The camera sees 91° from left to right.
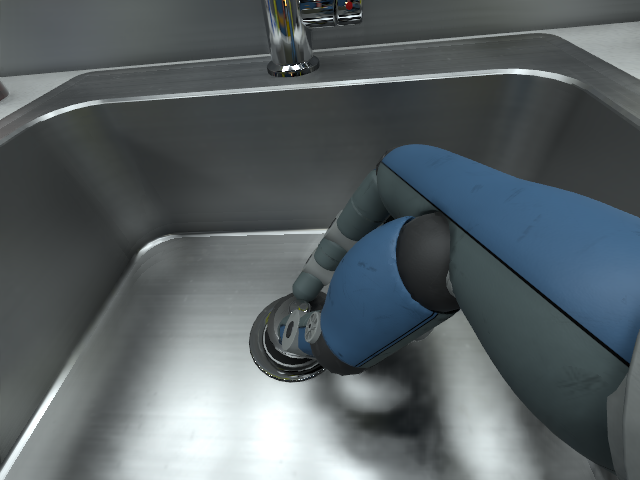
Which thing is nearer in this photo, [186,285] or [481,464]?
[481,464]

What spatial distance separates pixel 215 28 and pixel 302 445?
43.2 cm

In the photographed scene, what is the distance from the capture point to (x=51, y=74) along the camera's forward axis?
0.40 m

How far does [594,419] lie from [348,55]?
358 millimetres

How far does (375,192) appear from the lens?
0.662ft

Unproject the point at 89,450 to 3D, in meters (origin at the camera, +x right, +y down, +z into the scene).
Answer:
(-0.181, 0.166, 0.246)

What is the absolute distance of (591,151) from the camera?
224 millimetres

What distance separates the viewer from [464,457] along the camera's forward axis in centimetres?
22.1

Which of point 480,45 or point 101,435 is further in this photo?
point 480,45

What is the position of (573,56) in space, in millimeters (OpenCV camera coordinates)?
(222, -161, 274)

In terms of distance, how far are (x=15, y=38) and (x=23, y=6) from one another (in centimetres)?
4.5

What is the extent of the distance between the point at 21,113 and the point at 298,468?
1.308 ft

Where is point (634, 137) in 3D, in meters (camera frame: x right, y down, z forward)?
(0.193, -0.063, 0.192)

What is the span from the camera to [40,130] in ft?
0.95

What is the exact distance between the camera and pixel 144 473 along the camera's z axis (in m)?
0.23

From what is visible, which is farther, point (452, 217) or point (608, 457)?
point (452, 217)

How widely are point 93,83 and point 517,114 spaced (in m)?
0.44

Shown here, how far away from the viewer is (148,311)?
1.097 ft

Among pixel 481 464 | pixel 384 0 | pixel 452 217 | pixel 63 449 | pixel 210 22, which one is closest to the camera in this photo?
pixel 452 217

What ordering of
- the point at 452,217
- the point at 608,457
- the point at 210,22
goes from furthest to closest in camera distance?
1. the point at 210,22
2. the point at 452,217
3. the point at 608,457

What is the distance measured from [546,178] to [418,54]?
17.2 cm

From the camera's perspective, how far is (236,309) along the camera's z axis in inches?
12.84

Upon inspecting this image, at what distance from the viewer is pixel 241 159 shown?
34.0 centimetres
